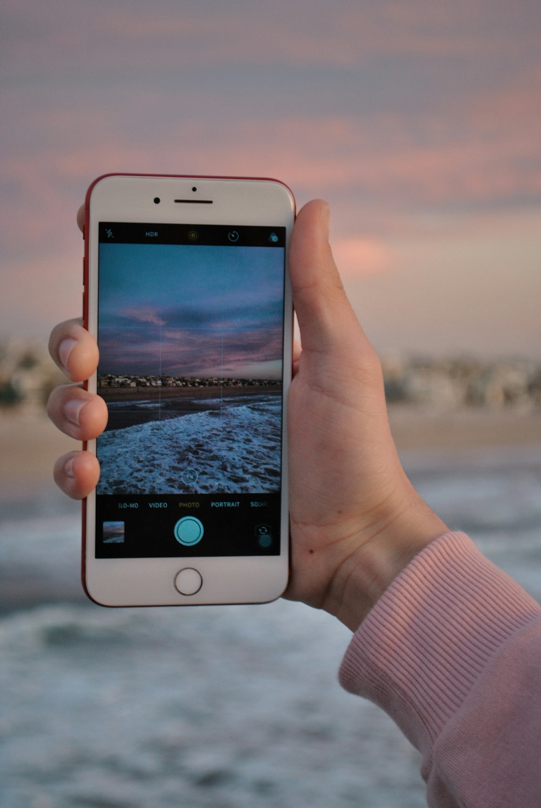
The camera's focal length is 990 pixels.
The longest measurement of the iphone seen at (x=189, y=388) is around 0.16m.
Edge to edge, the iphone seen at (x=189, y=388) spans 0.07m.
